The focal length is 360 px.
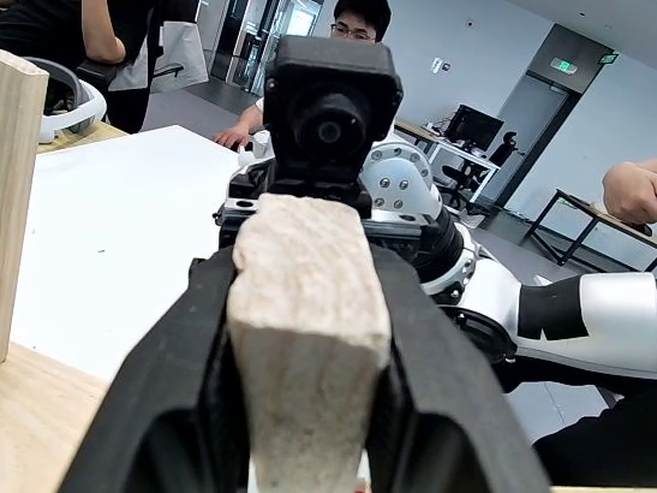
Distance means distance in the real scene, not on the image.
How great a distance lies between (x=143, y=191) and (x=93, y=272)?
238 millimetres

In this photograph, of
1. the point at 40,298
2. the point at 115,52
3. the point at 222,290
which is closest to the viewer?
the point at 222,290

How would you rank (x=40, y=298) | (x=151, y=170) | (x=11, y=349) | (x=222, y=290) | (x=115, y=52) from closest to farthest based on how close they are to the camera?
(x=222, y=290)
(x=11, y=349)
(x=40, y=298)
(x=151, y=170)
(x=115, y=52)

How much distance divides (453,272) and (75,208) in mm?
501

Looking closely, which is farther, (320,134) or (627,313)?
(627,313)

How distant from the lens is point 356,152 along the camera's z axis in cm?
16.3

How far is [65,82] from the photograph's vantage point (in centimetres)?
65.6

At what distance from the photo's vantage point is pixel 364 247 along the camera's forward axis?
0.252ft

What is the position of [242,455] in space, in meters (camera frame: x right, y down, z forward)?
(-0.016, 0.037, 0.065)

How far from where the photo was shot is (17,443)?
225 millimetres

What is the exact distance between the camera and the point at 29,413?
0.241 metres

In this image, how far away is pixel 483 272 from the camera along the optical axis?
0.305 meters

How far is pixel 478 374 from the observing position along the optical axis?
0.188 feet

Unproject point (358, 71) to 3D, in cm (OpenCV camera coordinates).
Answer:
(1.2, -7.2, 15.1)

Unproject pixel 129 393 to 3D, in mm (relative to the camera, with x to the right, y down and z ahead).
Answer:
(-28, 21, 50)

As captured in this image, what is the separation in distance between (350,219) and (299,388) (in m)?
0.039

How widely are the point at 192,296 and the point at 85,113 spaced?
748mm

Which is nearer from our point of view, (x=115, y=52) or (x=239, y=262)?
(x=239, y=262)

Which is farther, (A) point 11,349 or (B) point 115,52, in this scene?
(B) point 115,52

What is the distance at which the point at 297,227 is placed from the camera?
77 mm

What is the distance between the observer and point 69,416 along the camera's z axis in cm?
25.0
